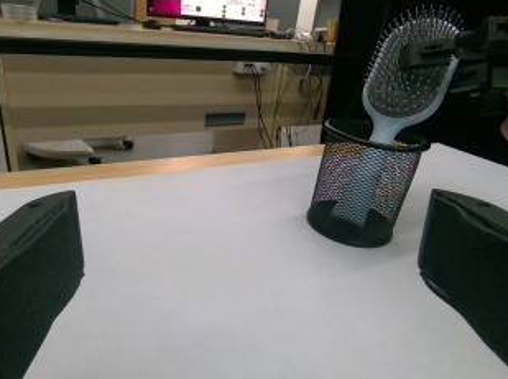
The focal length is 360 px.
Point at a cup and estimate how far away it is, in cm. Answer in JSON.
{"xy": [365, 168], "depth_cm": 29.7}
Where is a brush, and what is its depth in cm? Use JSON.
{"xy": [403, 92], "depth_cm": 33.0}
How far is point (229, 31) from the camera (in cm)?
160.6
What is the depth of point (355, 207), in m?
0.314
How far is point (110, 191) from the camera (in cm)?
38.4
